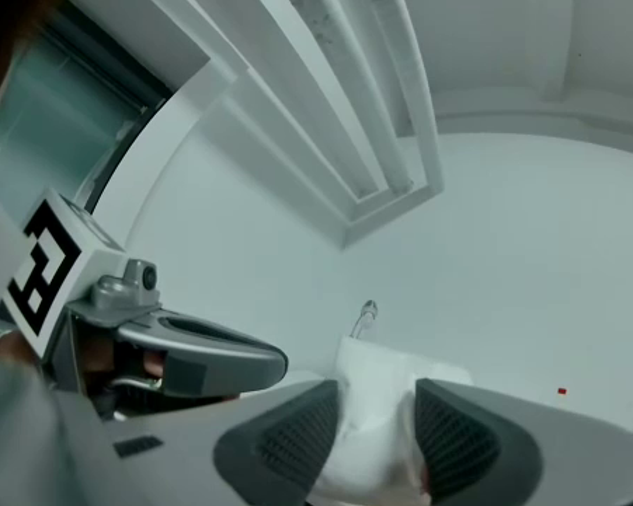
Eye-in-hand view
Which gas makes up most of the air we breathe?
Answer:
Nitrogen
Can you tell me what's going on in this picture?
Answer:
A gripper with dark ribbed fingers holds something white in front of a pale surface, with a black-and-white marker cube and part of another gray device at the left.
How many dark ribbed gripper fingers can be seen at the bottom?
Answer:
There are two dark ribbed fingers.
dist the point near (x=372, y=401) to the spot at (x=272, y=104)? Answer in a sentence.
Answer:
The distance separating the point near (x=372, y=401) and the spot at (x=272, y=104) is roughly 1089 mm.
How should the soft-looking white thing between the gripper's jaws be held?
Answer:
Hold it with a light, steady grip so it doesn't get crushed or slip out.
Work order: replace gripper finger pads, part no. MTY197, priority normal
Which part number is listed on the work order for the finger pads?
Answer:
MTY197
